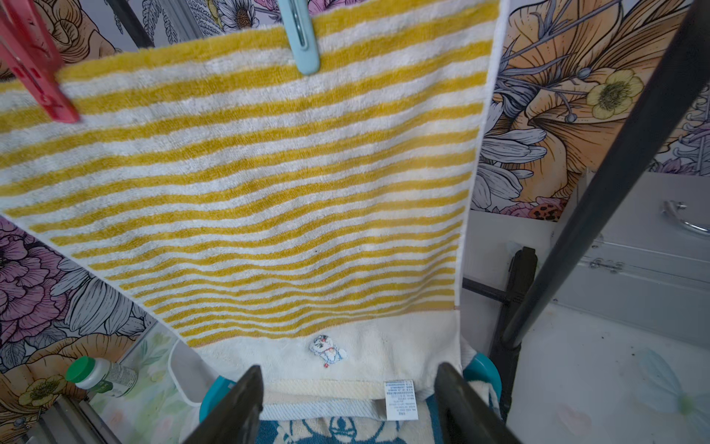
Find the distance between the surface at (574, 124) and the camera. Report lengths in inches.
17 inches
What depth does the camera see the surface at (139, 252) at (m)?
0.21 metres
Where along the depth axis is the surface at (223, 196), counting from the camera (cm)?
17 centimetres
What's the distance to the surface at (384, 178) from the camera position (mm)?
183 millimetres
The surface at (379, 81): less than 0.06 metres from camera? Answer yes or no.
No
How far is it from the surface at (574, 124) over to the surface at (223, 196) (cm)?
56 centimetres
